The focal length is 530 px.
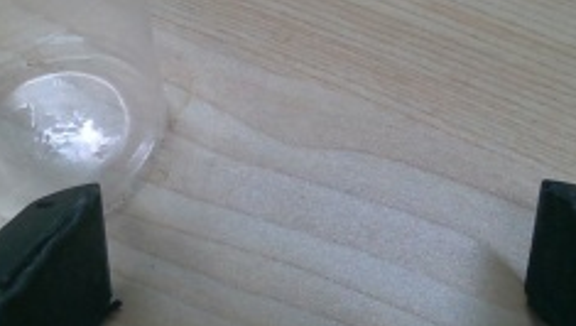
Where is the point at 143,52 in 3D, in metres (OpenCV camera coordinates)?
(-0.036, -0.028, 0.133)

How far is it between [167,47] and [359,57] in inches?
1.90

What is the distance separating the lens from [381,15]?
0.465 ft

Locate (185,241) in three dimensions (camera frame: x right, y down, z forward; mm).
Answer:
(-21, 16, 109)

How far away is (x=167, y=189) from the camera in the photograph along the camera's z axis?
0.115 meters

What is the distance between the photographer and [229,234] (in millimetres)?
110

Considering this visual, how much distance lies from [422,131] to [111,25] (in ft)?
0.271

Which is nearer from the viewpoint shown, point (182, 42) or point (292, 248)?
point (292, 248)

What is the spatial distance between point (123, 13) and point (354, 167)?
7.3cm

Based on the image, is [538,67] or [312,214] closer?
[312,214]

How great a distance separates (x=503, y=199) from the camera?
0.116 metres

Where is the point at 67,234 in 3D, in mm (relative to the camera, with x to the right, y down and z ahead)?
(-31, 10, 73)

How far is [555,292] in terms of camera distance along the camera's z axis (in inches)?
3.38

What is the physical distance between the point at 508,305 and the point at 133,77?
9.7cm

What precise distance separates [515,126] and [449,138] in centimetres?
1.7

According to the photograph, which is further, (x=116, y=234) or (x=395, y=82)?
(x=395, y=82)

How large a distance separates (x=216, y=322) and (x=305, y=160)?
0.040m

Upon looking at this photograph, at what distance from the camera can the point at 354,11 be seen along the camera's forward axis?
14.2 cm

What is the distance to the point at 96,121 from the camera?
0.122 meters

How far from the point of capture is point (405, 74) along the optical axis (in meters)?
0.132

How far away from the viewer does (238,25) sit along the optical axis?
0.453ft
